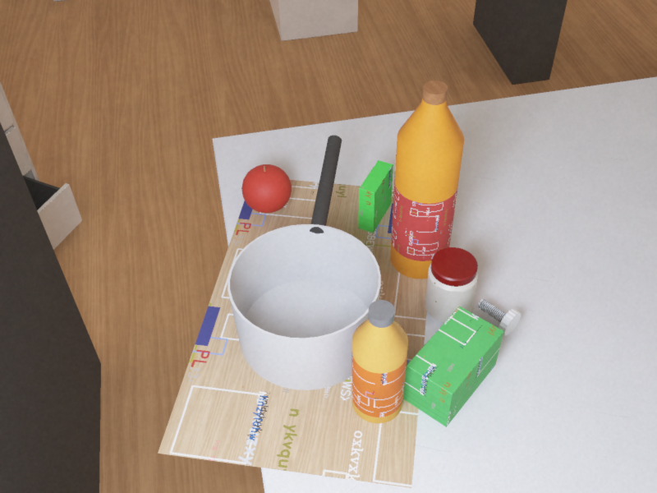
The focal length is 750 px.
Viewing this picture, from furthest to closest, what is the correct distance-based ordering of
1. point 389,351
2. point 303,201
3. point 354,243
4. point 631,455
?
1. point 303,201
2. point 354,243
3. point 631,455
4. point 389,351

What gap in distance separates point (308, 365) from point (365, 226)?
1.025ft

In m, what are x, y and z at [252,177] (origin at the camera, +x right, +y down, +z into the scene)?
(-0.120, -0.110, 1.187)

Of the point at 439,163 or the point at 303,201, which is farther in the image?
the point at 303,201

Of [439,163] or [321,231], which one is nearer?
[439,163]

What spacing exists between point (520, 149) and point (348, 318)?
0.489 m

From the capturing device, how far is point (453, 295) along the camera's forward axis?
1.014 m

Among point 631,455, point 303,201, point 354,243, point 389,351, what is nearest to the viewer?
point 389,351

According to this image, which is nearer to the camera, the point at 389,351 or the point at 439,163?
the point at 389,351

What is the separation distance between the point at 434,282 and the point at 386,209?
23.6cm

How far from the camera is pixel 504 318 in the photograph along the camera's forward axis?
102.7 cm

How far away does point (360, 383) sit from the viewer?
2.977 feet

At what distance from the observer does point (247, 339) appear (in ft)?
3.166

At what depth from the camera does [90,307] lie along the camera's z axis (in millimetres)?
1909

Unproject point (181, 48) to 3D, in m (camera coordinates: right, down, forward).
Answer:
(-0.540, -0.724, 2.746)

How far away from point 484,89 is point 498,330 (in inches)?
67.88

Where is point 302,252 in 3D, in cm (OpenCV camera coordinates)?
(-3.7, 0.9, 108.2)

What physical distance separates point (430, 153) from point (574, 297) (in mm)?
331

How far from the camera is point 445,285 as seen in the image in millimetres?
1010

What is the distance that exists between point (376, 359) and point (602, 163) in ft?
2.187

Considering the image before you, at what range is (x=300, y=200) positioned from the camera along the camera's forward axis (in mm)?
1251

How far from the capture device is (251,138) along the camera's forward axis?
1368mm

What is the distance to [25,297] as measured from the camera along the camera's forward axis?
1260mm
